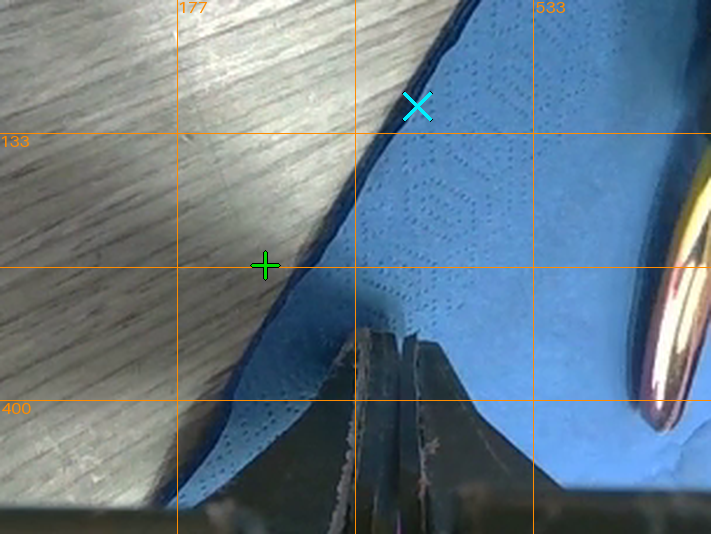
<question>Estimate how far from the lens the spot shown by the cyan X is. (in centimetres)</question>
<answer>13.2 centimeters</answer>
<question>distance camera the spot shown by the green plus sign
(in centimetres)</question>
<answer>13.1 centimeters</answer>
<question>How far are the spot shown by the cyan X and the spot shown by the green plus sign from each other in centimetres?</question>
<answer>3.1 centimeters</answer>
